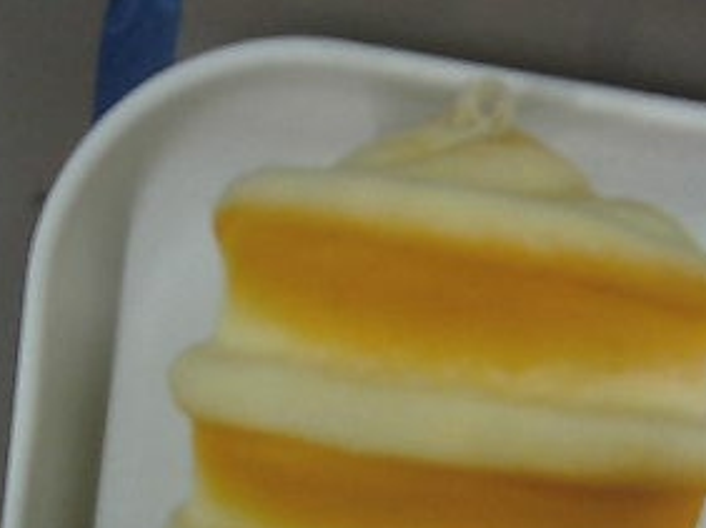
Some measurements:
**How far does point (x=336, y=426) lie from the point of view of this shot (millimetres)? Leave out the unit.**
120

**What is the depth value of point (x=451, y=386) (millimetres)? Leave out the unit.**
122

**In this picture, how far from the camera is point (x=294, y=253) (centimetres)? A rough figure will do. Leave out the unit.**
13

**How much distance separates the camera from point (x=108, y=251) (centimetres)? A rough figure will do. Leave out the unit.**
16

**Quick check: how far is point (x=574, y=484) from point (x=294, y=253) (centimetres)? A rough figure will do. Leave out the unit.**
4

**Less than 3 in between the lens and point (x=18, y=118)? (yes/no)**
No

